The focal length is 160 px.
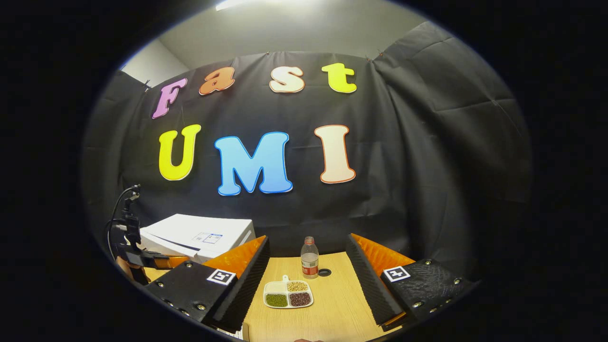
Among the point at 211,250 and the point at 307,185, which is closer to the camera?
the point at 211,250

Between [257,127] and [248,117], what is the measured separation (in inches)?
2.89

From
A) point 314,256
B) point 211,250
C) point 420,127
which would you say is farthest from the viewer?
point 420,127

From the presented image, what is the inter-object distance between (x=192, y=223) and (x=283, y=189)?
17.14 inches

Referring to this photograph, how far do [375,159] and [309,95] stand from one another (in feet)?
1.585

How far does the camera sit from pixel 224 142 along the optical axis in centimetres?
61.2

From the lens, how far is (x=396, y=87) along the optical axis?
0.580 metres

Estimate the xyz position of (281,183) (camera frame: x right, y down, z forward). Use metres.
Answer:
(-0.101, 0.046, 0.655)

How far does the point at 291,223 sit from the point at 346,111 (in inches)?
26.24

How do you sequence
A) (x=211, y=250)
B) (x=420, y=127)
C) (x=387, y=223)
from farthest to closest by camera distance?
1. (x=387, y=223)
2. (x=420, y=127)
3. (x=211, y=250)

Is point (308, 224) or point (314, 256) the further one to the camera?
point (308, 224)

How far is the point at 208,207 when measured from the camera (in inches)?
23.75

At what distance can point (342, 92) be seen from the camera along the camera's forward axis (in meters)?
0.682

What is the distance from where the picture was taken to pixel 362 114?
68.2 centimetres

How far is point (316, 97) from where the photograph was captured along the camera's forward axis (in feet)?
2.186

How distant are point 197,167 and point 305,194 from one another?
538 mm

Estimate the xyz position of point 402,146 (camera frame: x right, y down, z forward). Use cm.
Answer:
(48.9, -16.1, 63.8)

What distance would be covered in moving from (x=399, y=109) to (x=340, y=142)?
39.2 centimetres

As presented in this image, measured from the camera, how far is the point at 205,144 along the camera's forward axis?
592 mm

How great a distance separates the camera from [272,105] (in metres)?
0.637

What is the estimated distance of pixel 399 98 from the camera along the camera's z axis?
1.938 ft

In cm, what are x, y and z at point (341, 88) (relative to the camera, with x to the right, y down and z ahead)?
(19.3, -52.0, 67.6)

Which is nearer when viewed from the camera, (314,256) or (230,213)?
(314,256)
